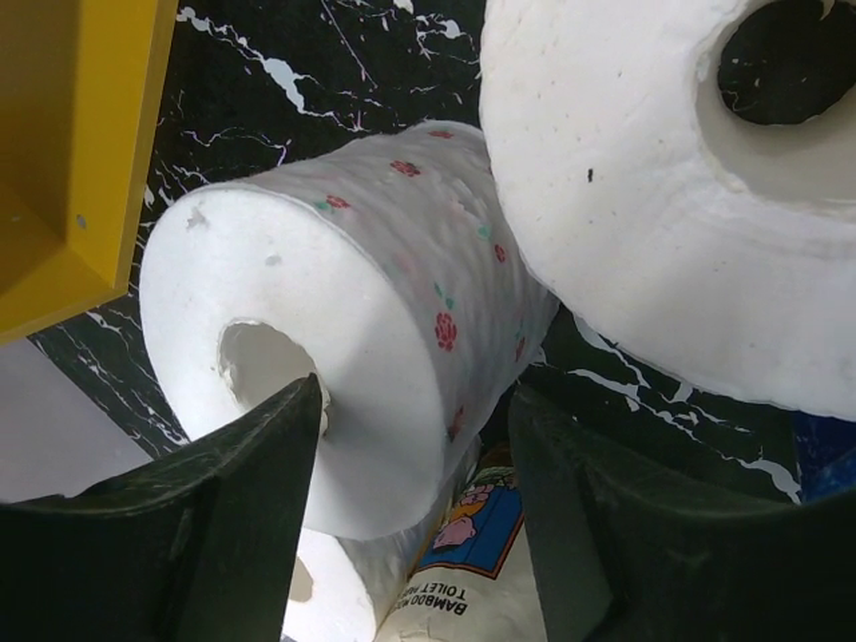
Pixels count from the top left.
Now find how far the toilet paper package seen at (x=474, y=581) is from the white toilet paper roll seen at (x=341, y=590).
approximately 5.4 centimetres
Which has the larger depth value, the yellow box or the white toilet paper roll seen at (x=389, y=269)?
the yellow box
